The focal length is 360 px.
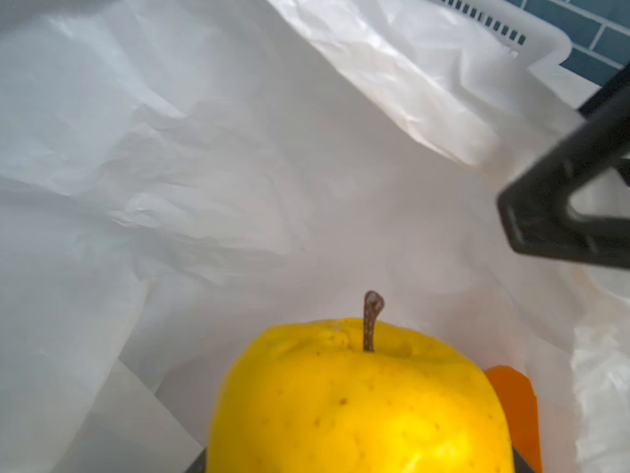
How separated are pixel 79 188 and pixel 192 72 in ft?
0.197

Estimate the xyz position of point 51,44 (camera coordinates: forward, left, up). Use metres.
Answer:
(0.116, 0.076, 0.052)

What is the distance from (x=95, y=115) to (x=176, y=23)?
1.66 inches

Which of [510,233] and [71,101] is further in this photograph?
[71,101]

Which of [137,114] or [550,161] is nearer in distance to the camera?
[550,161]

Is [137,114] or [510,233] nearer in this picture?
[510,233]

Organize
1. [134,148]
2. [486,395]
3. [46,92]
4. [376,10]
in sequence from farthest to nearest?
[134,148] > [46,92] > [376,10] > [486,395]

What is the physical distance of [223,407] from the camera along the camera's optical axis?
0.064 meters

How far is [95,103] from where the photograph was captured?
0.132 metres

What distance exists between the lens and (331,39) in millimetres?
90

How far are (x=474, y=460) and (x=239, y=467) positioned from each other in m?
0.041

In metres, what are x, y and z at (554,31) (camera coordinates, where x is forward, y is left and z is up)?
(0.327, -0.233, 0.186)

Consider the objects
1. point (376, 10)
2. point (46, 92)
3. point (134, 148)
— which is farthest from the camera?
point (134, 148)

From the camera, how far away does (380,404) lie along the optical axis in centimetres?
5.9

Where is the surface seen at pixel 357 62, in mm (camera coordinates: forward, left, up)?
(92, -11, 41)

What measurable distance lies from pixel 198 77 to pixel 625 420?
0.173 metres

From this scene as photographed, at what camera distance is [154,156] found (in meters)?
0.156

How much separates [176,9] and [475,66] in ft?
0.301

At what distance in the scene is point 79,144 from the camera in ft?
0.453

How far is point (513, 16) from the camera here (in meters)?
0.347

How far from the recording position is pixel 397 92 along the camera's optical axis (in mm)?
94

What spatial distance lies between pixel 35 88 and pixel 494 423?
0.153 m

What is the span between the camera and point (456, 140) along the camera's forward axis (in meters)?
0.097
